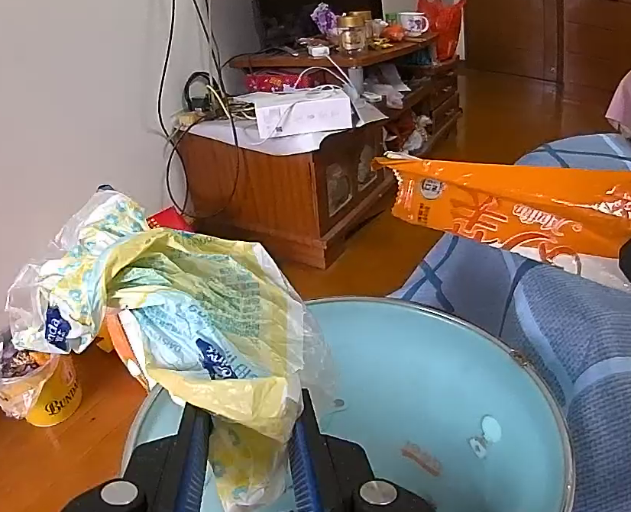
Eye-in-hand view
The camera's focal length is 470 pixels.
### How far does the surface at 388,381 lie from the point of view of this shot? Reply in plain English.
From the lens, the surface at 388,381 is about 0.317 m away.

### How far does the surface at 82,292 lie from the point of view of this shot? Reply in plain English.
The distance from the camera to the surface at 82,292 is 0.132 m.

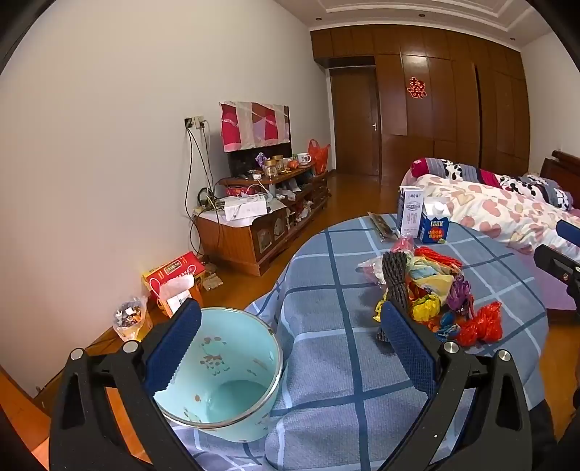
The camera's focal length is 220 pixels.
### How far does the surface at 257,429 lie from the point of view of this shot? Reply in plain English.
From the lens, the surface at 257,429 is about 0.252 m away.

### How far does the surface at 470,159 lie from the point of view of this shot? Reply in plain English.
The distance from the camera to the surface at 470,159 is 2.433 m.

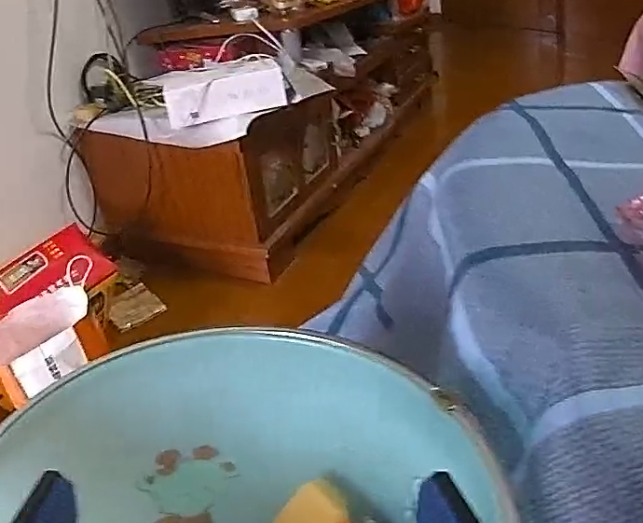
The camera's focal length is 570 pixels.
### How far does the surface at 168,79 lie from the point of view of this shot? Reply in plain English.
From the lens, the surface at 168,79 is about 1.213 m away.

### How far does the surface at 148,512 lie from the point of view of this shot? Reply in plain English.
The distance from the camera to the surface at 148,512 is 0.294 m.

